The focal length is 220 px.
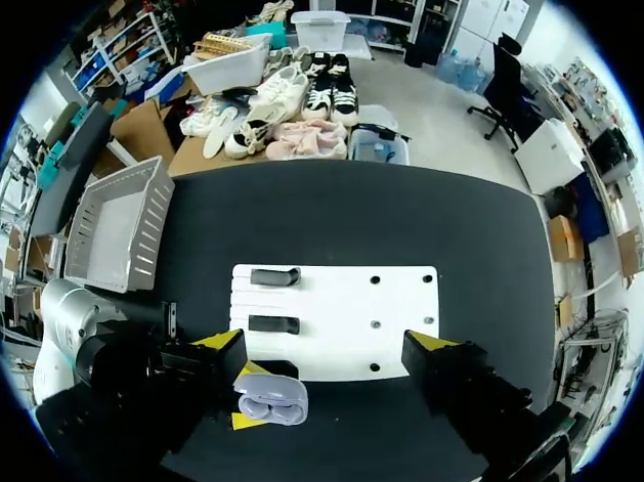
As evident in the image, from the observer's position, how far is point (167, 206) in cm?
33.7

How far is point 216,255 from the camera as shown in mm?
310

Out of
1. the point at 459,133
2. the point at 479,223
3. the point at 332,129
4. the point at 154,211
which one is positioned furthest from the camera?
the point at 459,133

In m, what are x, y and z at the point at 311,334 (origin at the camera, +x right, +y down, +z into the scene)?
(-0.014, 0.122, 0.265)

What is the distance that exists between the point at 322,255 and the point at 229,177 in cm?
22.3

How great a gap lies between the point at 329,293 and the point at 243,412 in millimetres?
192

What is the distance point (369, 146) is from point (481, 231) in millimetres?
937

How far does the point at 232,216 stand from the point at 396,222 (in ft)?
0.860

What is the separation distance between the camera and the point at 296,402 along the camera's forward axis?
0.109m

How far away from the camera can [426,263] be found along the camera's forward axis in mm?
302

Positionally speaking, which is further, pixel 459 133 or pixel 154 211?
pixel 459 133

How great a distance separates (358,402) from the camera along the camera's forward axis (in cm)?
23.8

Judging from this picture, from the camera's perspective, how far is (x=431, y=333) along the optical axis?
0.855ft

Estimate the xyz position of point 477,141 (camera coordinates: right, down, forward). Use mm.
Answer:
(1375, -916, 1411)

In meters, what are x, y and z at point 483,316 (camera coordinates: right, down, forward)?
(0.271, 0.123, 0.271)

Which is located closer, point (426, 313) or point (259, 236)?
point (426, 313)

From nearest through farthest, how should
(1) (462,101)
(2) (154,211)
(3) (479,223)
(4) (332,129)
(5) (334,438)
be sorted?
(5) (334,438)
(2) (154,211)
(3) (479,223)
(4) (332,129)
(1) (462,101)

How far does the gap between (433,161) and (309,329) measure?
1484 mm

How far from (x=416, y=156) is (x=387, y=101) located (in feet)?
2.141

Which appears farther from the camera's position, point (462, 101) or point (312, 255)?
point (462, 101)

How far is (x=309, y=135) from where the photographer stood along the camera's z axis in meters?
0.581

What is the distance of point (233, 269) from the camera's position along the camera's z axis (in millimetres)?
293

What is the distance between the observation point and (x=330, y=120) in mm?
712
